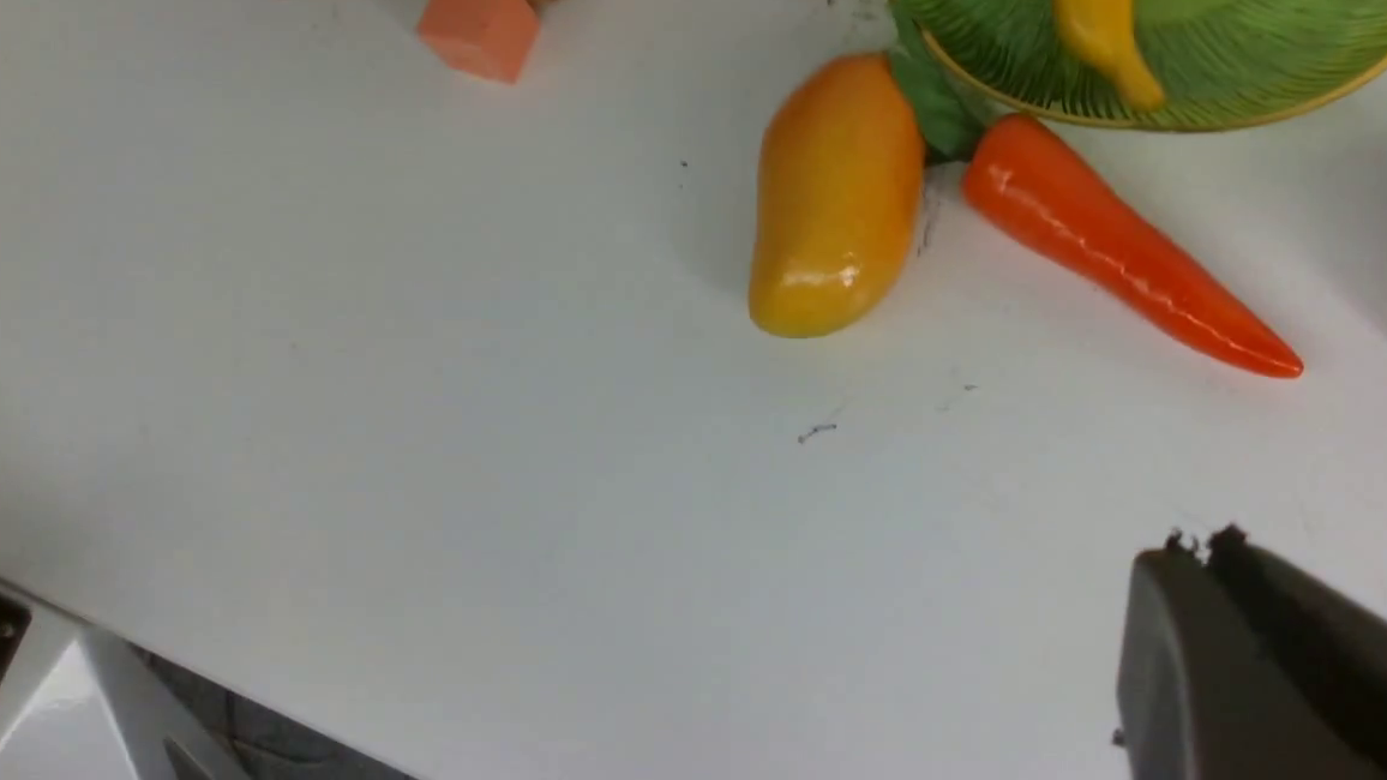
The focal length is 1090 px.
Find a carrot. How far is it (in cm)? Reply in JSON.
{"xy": [1034, 190], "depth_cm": 40.9}
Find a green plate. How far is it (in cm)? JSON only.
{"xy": [1285, 1], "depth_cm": 44.0}
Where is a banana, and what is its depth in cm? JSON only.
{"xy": [1093, 1], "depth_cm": 40.4}
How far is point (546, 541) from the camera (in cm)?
45.3
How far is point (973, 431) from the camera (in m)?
0.425
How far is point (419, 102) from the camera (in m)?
0.530
